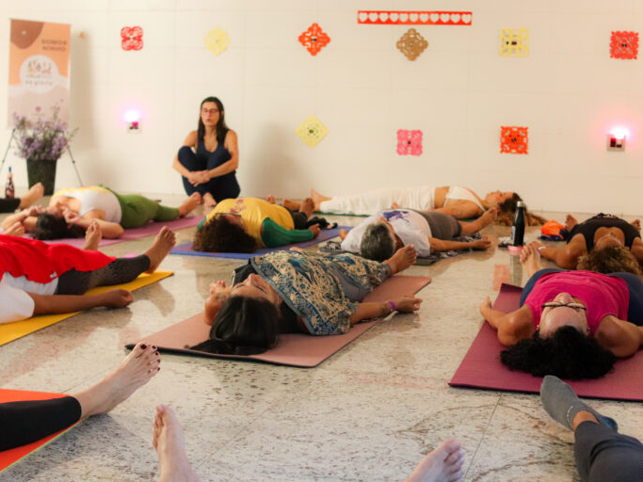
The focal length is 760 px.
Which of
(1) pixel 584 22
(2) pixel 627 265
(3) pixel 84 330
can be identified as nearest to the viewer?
(3) pixel 84 330

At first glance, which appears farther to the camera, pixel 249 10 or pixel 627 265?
pixel 249 10

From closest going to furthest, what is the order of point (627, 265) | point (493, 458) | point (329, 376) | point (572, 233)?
point (493, 458)
point (329, 376)
point (627, 265)
point (572, 233)

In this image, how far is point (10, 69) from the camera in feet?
28.7

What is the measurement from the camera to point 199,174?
25.9 feet

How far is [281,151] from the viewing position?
8673 mm

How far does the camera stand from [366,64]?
27.3 ft

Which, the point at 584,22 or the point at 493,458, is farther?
the point at 584,22

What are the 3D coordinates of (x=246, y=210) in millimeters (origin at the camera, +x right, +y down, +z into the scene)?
(-540, -219, 5421)

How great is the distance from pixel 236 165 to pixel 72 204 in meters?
2.57

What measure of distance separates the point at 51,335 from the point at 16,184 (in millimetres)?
6815

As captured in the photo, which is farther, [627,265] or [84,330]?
[627,265]

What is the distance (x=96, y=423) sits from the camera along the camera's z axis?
2.29m

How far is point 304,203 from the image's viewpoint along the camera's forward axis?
6577 mm

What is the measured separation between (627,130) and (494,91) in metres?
1.41

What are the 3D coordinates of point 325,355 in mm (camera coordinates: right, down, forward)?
(15, 448, 2971)

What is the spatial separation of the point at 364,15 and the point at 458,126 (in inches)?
62.5

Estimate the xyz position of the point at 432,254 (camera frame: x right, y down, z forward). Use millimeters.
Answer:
(774, 95, 5296)

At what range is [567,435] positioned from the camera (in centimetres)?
226

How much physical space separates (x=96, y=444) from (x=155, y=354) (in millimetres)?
364

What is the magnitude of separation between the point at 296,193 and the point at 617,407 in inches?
253

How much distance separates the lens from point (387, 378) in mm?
2753

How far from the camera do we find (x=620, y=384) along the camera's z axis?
2.64 metres
